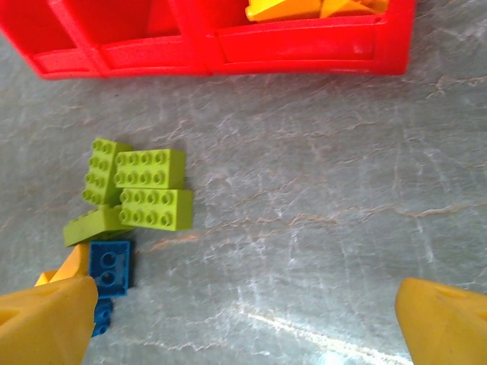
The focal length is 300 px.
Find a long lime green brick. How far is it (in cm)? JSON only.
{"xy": [149, 208], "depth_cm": 24.0}
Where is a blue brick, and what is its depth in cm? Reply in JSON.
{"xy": [109, 264], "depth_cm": 25.7}
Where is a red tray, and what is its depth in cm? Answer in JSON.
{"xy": [55, 34], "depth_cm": 32.2}
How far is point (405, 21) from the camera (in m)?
0.128
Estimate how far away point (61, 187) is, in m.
0.345
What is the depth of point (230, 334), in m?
0.216
